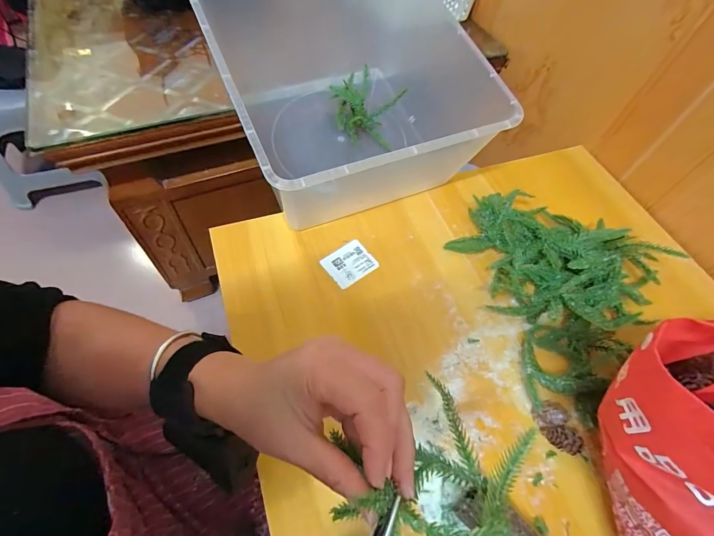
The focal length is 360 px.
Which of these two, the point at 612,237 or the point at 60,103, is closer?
the point at 612,237

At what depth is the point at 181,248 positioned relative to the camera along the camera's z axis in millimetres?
772

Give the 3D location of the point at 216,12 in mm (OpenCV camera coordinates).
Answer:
(-192, -348, 489)

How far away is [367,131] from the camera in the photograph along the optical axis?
0.55 m

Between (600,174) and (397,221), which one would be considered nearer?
(397,221)

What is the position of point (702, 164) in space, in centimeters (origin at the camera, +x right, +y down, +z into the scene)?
(43.9, -13.2, 47.2)

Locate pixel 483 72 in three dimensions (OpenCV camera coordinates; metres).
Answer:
(0.212, -0.327, 0.610)

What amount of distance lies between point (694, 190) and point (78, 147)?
0.82 m

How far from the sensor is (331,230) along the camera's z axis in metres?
0.48

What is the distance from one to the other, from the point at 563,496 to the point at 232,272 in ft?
1.33

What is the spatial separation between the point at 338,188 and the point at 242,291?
7.24 inches

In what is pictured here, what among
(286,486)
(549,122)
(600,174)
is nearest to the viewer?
(286,486)

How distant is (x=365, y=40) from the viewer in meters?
0.68

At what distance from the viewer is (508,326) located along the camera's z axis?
0.43m

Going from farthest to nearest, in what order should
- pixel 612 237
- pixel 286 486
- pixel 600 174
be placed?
1. pixel 600 174
2. pixel 612 237
3. pixel 286 486

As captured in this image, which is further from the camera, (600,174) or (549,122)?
(549,122)

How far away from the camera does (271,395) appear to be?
196 millimetres

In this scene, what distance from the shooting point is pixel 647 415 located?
22.7cm

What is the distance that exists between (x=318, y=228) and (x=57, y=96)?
443 mm

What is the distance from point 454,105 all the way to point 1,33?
145.0cm

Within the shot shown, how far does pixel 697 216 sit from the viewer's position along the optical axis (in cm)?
49.6

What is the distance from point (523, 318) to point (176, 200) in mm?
610

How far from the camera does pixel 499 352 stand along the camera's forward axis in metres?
0.41
